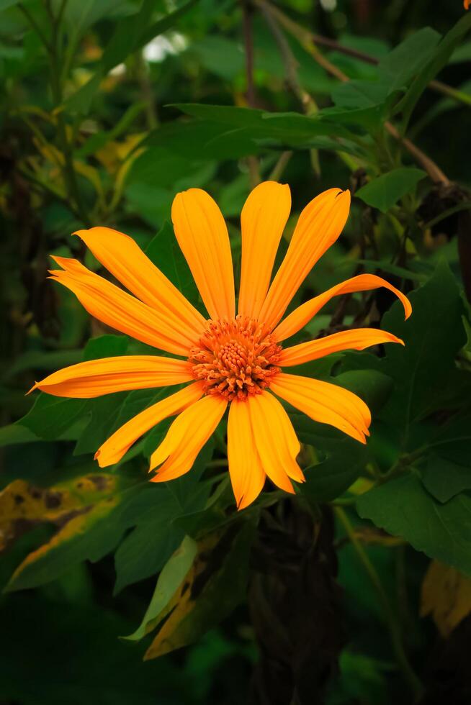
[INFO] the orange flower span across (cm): 11.1
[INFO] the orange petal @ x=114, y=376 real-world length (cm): 4.9
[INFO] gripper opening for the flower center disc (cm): 3.0
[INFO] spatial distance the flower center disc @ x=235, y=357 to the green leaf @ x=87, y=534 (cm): 9.6
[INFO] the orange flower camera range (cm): 41.3
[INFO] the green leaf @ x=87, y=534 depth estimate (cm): 44.5
